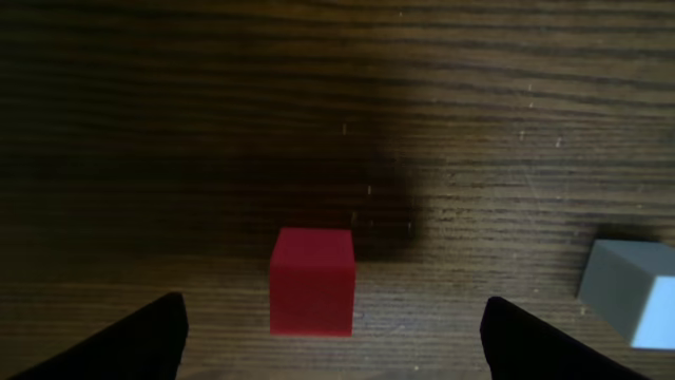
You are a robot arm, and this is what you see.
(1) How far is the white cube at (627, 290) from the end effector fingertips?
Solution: 3.9 inches
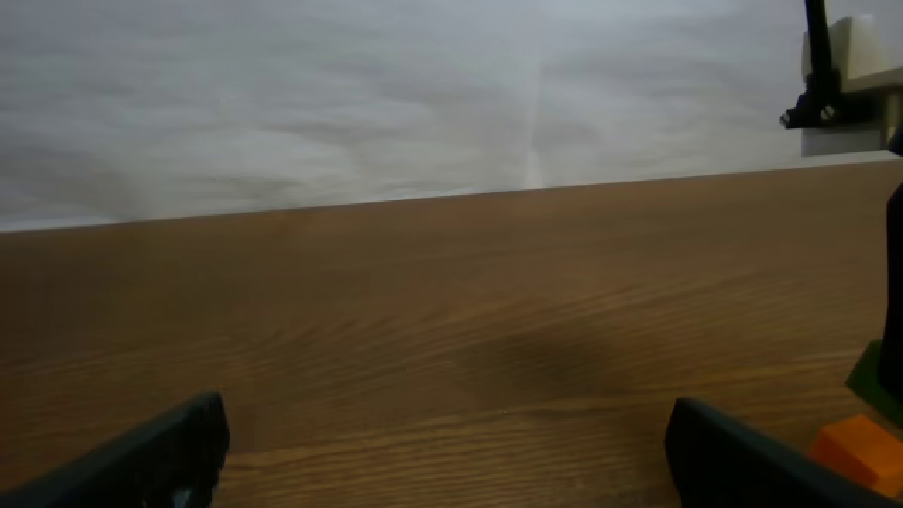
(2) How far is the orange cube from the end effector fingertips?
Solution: 9.3 inches
